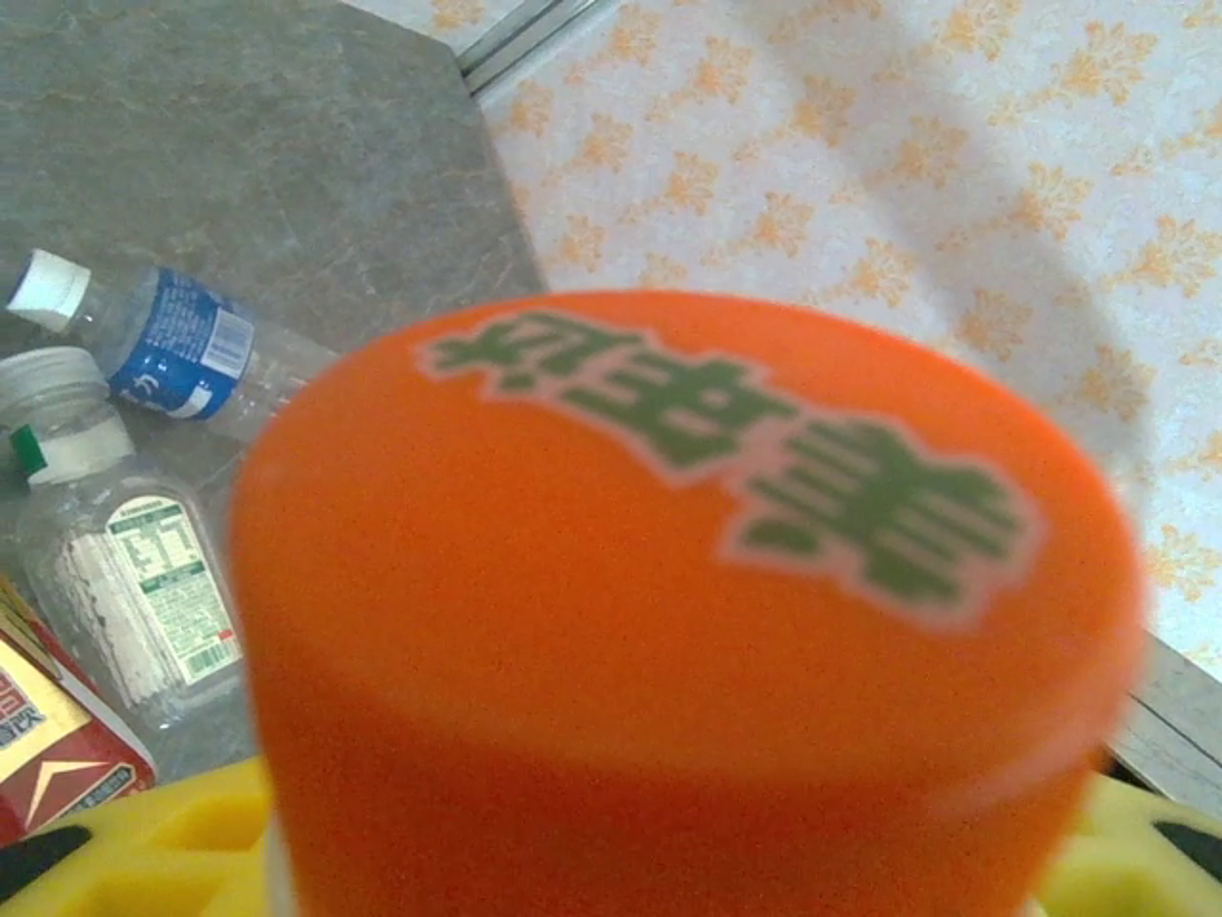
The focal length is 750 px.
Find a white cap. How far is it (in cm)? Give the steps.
Pixel: (48, 295)
Opposite edges: (35, 321), (64, 259)
Span in pixels = sqrt((64 - 35)^2 + (321 - 259)^2) = 68 px
True span: about 2.9 cm
Depth = focal length * true span / span in pixels = 750 * 2.9 / 68 = 32.0 cm
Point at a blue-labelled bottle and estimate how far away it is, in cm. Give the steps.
Pixel: (176, 348)
Opposite edges: (135, 402), (196, 281)
Span in pixels = sqrt((196 - 135)^2 + (402 - 281)^2) = 136 px
True span: about 6.2 cm
Depth = focal length * true span / span in pixels = 750 * 6.2 / 136 = 34.2 cm
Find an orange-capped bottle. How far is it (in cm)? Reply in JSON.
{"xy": [659, 602], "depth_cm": 4.9}
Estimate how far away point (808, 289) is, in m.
0.64
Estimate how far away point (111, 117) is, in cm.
40.5
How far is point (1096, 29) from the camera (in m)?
0.51
